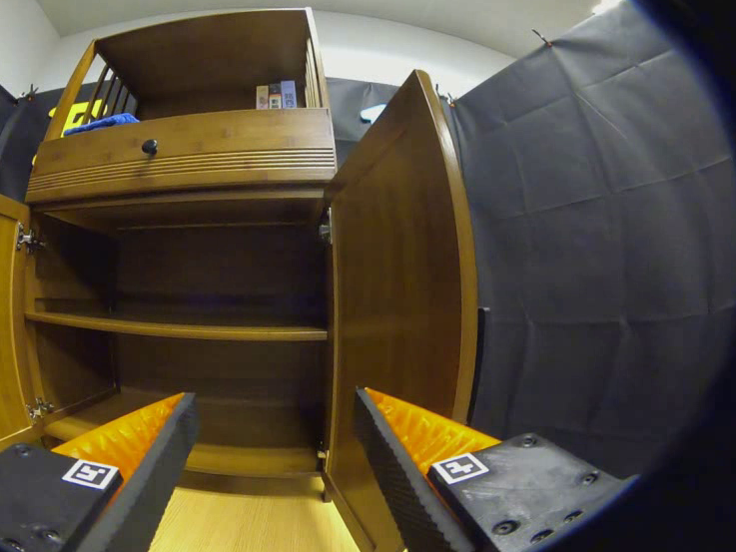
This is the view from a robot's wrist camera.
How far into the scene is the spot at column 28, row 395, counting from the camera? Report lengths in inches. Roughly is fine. 11 in or so.
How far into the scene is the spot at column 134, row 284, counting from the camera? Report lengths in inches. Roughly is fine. 25 in or so.
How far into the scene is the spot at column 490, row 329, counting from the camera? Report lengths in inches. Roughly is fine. 42 in or so.
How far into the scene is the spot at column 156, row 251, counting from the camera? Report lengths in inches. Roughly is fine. 25 in or so.
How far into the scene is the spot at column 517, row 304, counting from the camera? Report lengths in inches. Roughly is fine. 38 in or so.
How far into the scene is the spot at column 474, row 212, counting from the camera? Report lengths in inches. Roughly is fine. 46 in or so.
